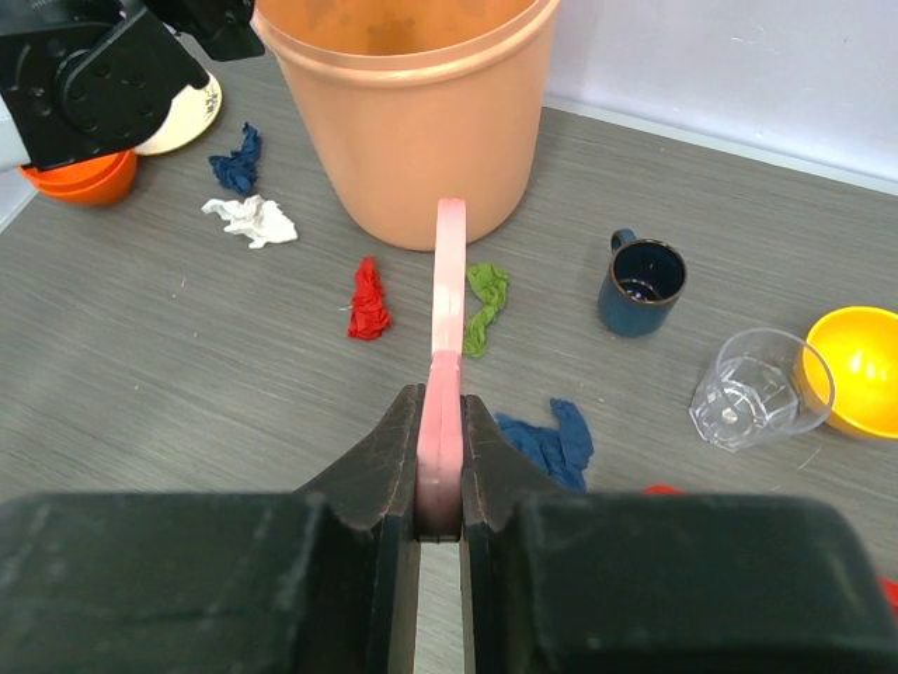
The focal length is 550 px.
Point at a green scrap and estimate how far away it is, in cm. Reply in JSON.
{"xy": [487, 280], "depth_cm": 53.7}
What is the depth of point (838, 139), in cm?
58.4
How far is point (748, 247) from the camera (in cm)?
54.8
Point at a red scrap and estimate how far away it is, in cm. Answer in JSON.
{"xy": [369, 319], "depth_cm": 52.3}
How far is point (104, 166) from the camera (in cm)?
60.1
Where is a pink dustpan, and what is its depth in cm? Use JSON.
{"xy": [438, 494], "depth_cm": 10.2}
